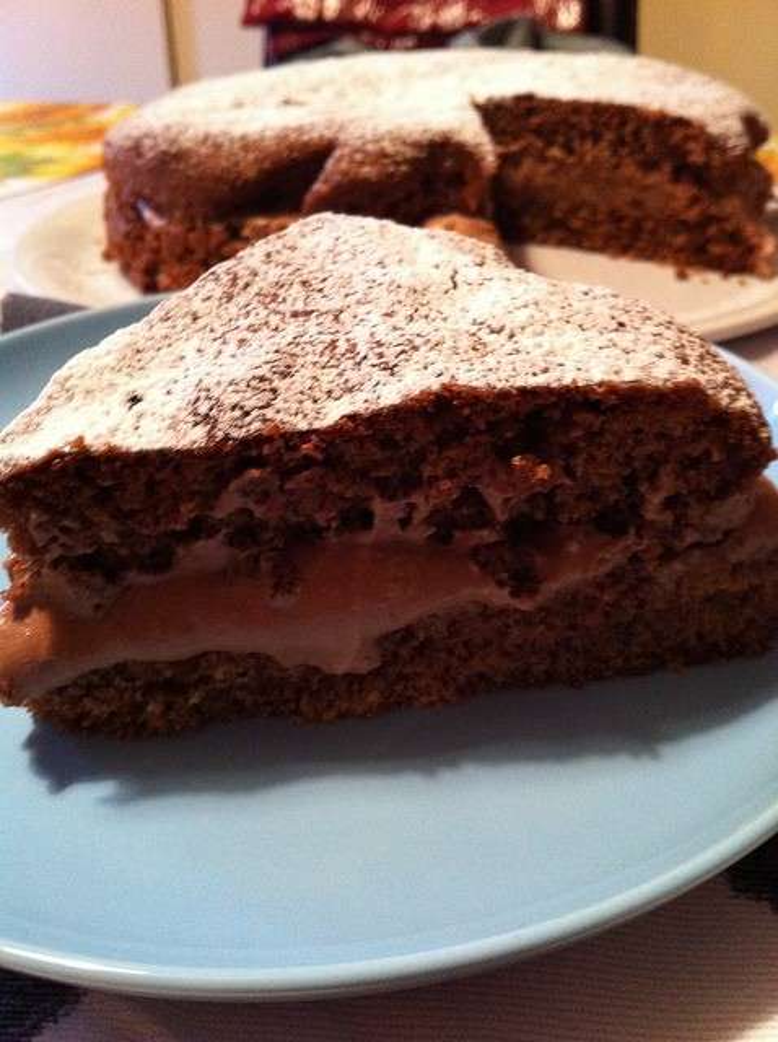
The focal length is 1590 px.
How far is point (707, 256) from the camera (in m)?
0.56
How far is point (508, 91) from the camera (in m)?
0.59
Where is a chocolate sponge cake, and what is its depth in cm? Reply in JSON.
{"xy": [443, 157], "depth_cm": 54.8}
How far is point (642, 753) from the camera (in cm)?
35.4
